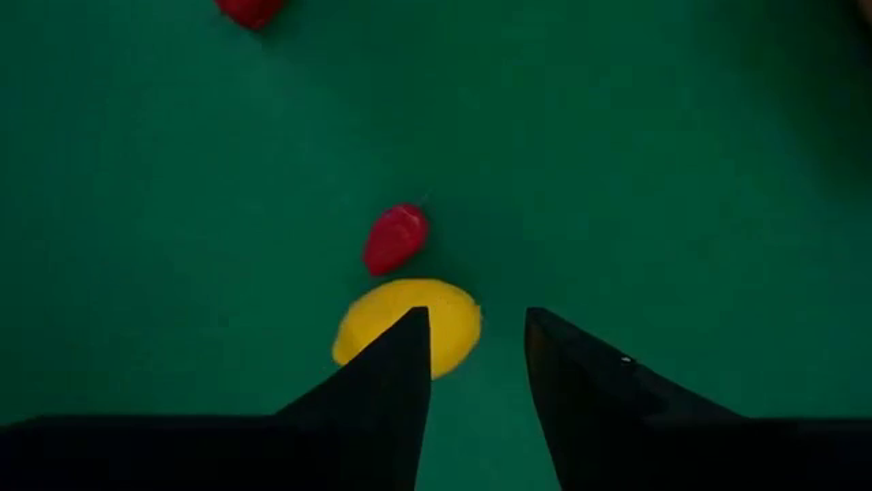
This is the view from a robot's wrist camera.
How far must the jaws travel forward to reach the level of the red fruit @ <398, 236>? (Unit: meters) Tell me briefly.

Approx. 0.106 meters.

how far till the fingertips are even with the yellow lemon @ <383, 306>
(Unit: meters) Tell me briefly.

Close to 0.081 meters.

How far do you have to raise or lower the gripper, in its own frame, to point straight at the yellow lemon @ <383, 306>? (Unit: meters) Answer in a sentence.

It's 0.038 meters down in the gripper's frame.

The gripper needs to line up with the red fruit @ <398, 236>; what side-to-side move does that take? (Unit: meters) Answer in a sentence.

I'd say 0.031 meters left.

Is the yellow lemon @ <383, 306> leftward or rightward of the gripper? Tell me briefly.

Left, no doubt.

